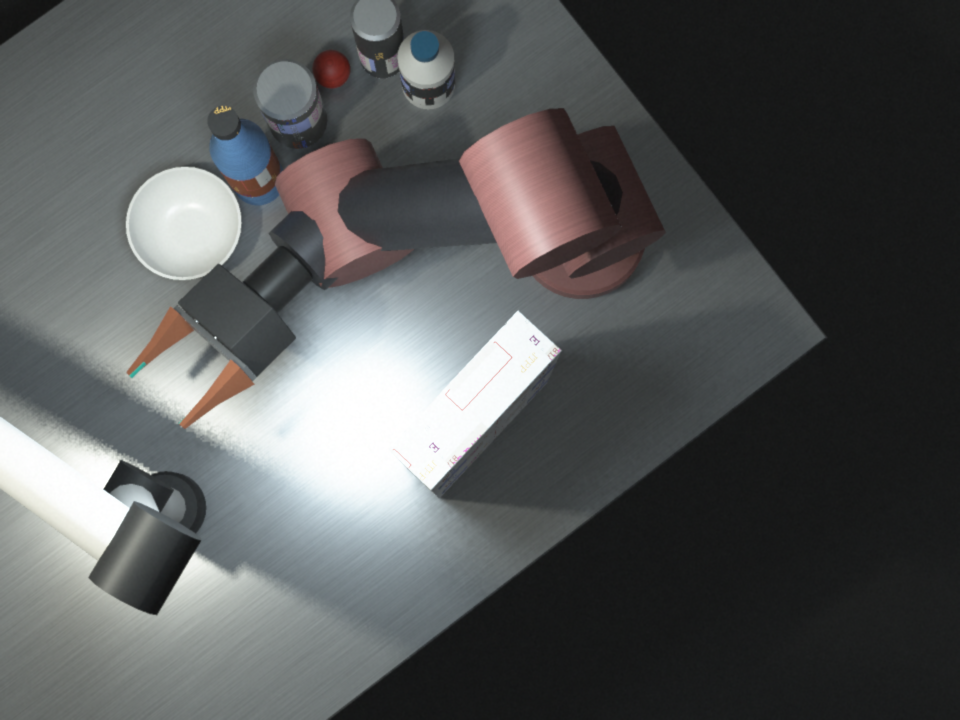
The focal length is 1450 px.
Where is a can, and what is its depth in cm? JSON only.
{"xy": [290, 103], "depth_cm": 152.1}
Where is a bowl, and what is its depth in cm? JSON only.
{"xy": [183, 223], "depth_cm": 162.6}
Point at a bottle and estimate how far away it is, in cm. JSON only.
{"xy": [243, 156], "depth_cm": 147.0}
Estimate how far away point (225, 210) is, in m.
1.616
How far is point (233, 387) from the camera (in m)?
1.419
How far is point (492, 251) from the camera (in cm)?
162.7
